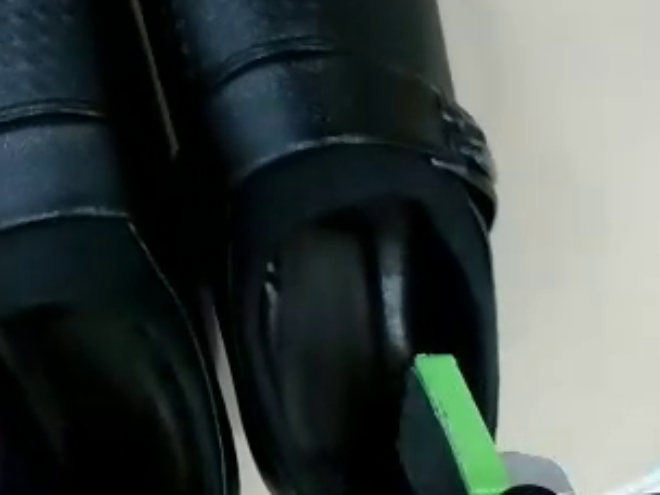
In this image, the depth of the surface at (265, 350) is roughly 6.4 inches.
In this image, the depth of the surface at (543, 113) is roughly 10.7 inches.
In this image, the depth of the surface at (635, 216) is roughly 11.6 inches.
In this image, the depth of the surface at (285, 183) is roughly 6.2 inches.
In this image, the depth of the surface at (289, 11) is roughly 6.7 inches.
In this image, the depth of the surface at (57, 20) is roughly 6.4 inches.
